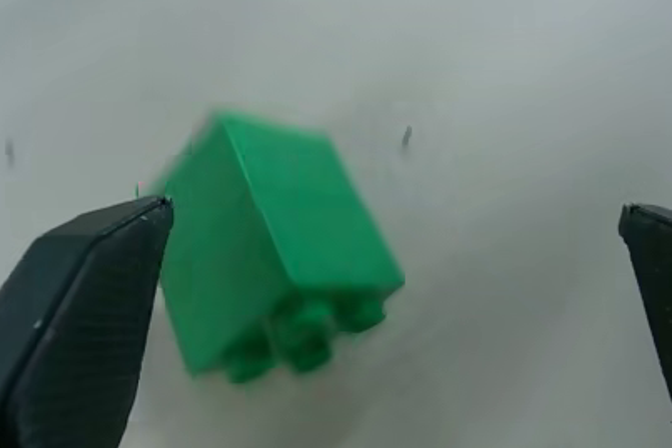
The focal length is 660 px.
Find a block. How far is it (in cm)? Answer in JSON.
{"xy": [279, 248], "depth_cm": 12.2}
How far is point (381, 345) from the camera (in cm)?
13.6
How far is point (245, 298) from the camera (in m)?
0.12
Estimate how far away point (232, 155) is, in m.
0.14
